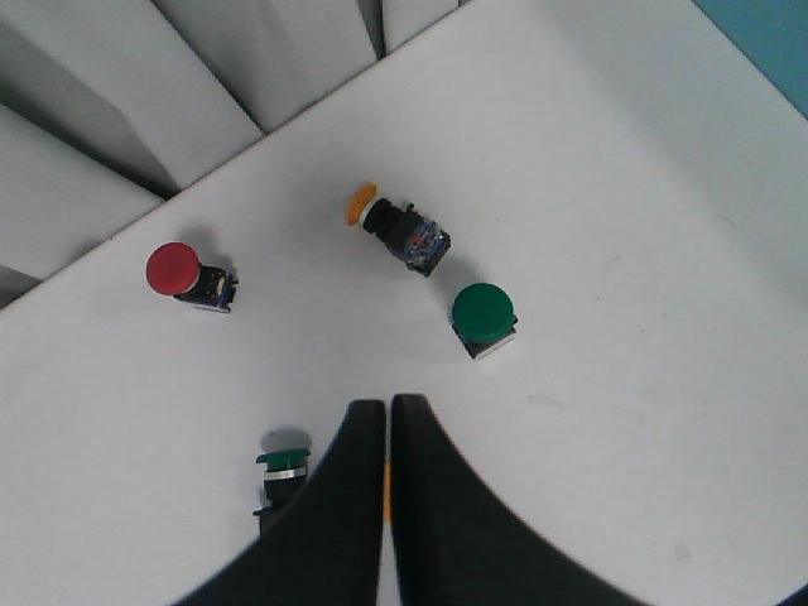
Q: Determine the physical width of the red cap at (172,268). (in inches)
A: It measures about 1.4 in.
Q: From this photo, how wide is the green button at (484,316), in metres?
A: 0.038 m or so.
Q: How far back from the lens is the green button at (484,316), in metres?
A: The depth is 0.387 m.
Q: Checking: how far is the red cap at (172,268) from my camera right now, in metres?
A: 0.432 m from the camera.
